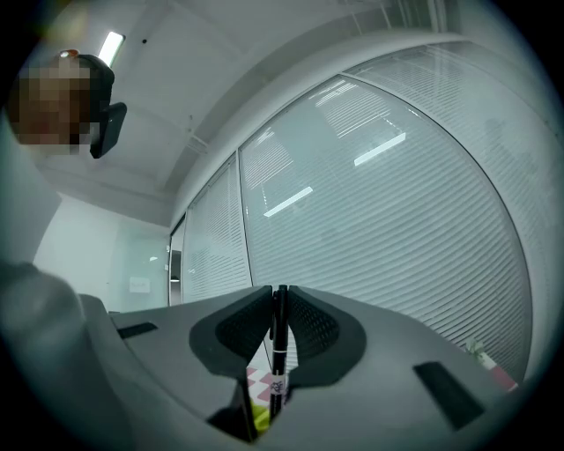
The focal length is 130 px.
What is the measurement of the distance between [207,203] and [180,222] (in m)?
1.018

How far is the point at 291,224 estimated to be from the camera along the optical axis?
58.3 cm

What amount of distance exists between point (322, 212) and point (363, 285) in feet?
0.987

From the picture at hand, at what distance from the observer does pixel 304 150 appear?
0.651m

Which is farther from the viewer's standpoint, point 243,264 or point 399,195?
point 243,264

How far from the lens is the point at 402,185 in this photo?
35.8 cm

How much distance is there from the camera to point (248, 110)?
128.7 cm

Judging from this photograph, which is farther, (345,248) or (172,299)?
(172,299)

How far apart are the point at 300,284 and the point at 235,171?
97.4 cm

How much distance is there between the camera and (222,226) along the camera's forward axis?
90.5 centimetres

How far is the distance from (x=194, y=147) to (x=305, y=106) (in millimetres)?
1885

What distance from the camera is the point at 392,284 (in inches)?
12.41

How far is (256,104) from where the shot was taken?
3.932 feet

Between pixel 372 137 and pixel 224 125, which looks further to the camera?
pixel 224 125

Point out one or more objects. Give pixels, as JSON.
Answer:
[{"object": "pen", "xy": [277, 347]}]

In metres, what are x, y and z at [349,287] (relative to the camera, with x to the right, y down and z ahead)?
(0.219, 0.211, 0.387)

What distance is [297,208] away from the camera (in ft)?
1.924

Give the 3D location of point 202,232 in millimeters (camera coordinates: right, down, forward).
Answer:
(-726, 84, 1090)
